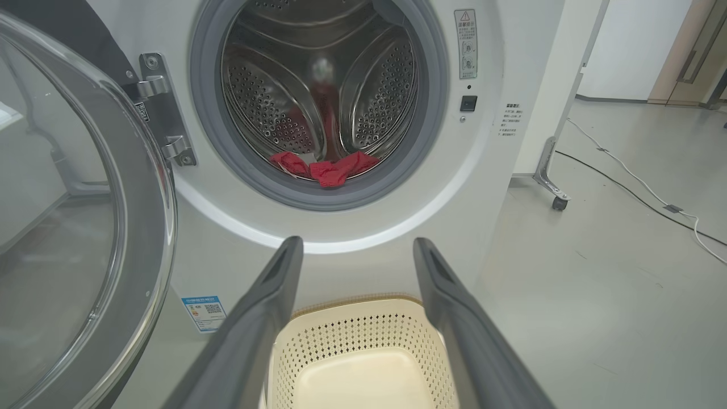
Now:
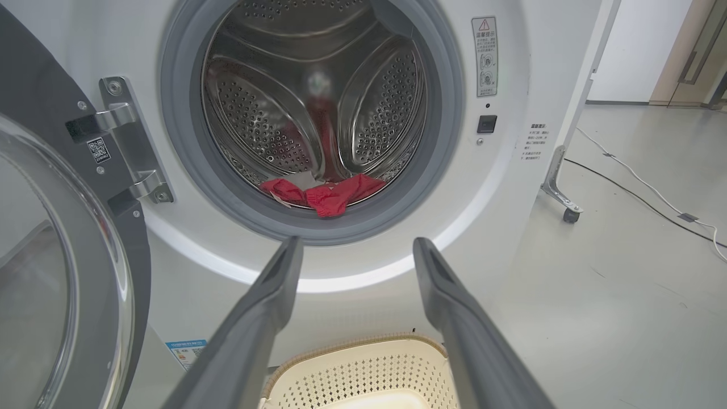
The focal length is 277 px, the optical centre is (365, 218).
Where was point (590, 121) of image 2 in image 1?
[587, 117]
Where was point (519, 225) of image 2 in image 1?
[498, 197]
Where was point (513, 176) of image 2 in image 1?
[492, 151]
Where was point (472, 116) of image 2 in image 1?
[456, 96]
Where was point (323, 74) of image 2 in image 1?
[326, 61]
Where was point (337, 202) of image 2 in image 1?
[337, 174]
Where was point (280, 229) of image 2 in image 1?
[287, 193]
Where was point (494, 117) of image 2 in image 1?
[475, 97]
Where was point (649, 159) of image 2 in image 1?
[642, 154]
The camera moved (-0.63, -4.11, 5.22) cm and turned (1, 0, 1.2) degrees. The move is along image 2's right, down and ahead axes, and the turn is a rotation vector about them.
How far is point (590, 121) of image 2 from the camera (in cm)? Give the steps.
In image 1: (587, 117)
Lens distortion: small
With the camera's turn undone = (587, 117) rotated by (-1, 0, -1.2) degrees = (583, 118)
Parallax in x = 583 - 590 = -7 px, too small to triangulate
Estimated depth ~ 209.0 cm
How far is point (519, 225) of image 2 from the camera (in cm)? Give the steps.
In image 1: (498, 197)
Lens distortion: small
With the camera's turn undone = (498, 197) rotated by (-1, 0, -1.2) degrees = (497, 199)
Parallax in y = 199 - 225 = -26 px
Pixels from centre = 199 - 218 = -19 px
Depth = (focal length * move down - pixels from centre * move ahead) / parallax = (277 * (-4.11) - (-19) * 5.22) / (-26) = (-1138.47 - (-99.18)) / (-26) = -1039.29 / (-26) = 40.0 cm
